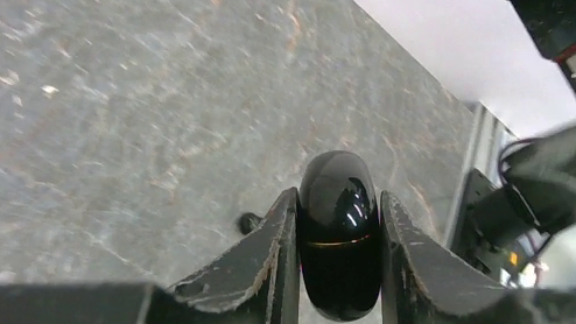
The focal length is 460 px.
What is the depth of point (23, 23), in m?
0.342
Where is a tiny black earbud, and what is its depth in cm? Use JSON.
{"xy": [338, 237], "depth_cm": 12.2}
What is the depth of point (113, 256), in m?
0.286
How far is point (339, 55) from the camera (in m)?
0.604
